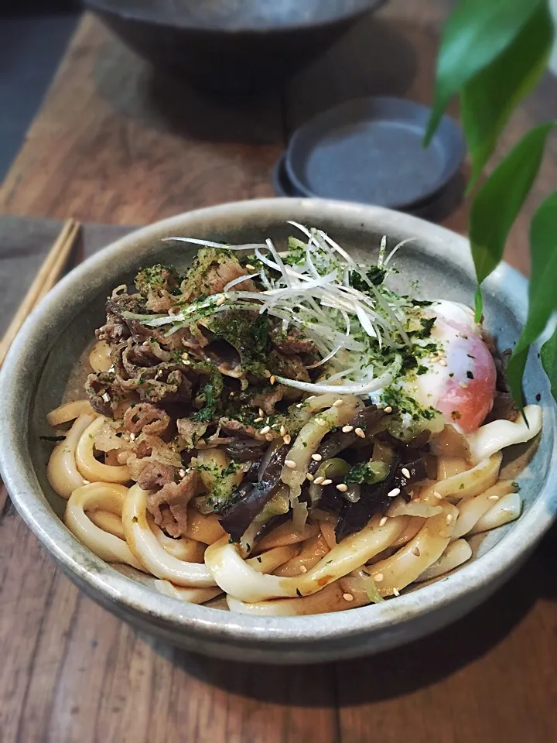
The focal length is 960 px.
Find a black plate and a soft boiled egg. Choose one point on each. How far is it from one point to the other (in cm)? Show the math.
Black plate: pixel (418, 210), depth: about 46.0 cm
Soft boiled egg: pixel (456, 368), depth: about 32.8 cm
Offset across the image: about 7.7 cm
Depth offset = 46.0 - 32.8 = 13.2 cm
Total distance = sqrt(offset across the image^2 + depth offset^2) = sqrt(7.7^2 + 13.2^2) = 15.3 cm
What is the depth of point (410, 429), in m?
0.31
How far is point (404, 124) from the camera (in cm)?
51.3
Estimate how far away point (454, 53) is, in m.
0.20
